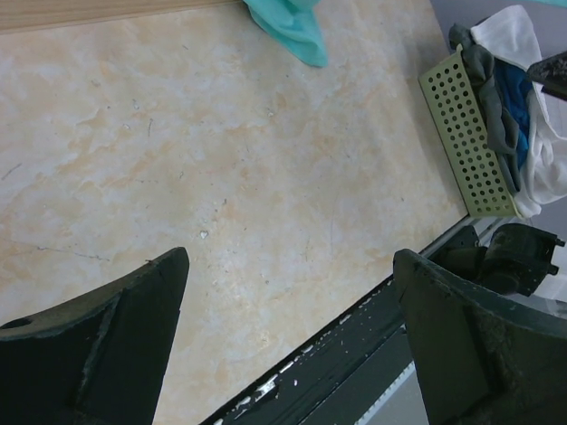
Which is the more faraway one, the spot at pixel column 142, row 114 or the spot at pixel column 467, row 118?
spot at pixel column 467, row 118
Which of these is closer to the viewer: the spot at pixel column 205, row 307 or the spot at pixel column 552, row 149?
spot at pixel column 205, row 307
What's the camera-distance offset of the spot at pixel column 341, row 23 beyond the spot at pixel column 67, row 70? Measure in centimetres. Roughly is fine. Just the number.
20
